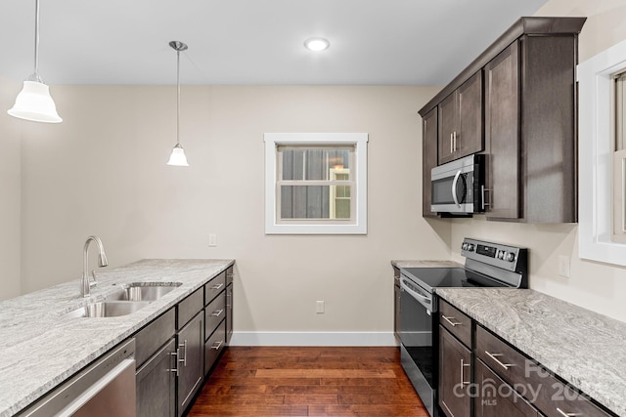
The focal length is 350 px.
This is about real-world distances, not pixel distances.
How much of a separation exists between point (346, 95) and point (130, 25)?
77.7 inches

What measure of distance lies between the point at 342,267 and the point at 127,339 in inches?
91.3

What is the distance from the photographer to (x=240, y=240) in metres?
3.56

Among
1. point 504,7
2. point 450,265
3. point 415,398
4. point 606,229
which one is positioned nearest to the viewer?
point 606,229

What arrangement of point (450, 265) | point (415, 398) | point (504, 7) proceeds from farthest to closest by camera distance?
1. point (450, 265)
2. point (415, 398)
3. point (504, 7)

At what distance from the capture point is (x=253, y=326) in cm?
355

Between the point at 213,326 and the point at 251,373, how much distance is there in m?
0.53

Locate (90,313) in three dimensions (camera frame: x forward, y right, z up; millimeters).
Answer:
(1901, -1216, -577)

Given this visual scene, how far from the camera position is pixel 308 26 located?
2.41 metres

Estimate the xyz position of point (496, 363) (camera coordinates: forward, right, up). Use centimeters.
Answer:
(155, 82, -69)

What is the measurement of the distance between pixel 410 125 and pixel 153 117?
2630mm

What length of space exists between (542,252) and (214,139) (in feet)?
9.74

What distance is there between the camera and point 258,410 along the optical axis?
2406 mm

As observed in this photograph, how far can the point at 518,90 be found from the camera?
6.15 feet

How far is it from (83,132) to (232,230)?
182 centimetres

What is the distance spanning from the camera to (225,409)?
2.42 m

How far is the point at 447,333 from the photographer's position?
2100 mm

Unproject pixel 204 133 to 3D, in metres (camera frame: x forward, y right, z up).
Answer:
(3.56, -1.11, 0.77)

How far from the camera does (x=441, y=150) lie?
2977 mm

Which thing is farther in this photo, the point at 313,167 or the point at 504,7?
the point at 313,167

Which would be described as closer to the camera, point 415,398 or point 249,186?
point 415,398

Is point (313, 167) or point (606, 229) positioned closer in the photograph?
point (606, 229)

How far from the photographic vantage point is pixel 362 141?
3539 millimetres
